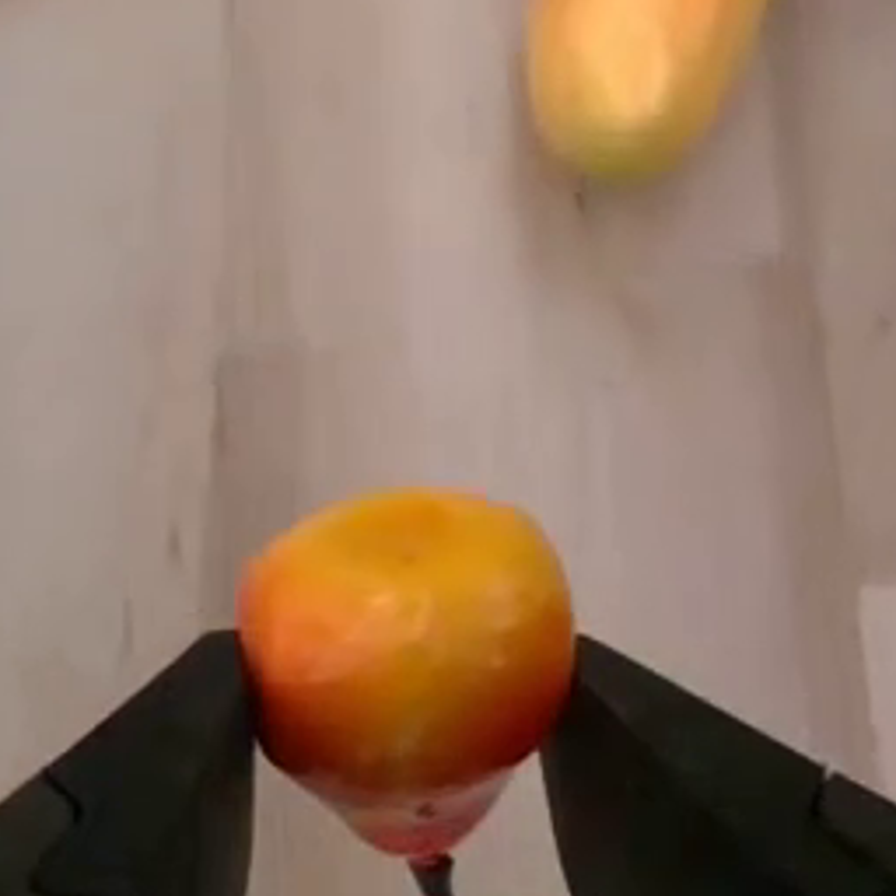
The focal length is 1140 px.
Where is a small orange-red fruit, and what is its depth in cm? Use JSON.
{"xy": [404, 635], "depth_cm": 8.8}
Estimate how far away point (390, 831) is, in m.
0.101
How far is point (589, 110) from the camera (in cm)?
23.1
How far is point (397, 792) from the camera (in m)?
0.091
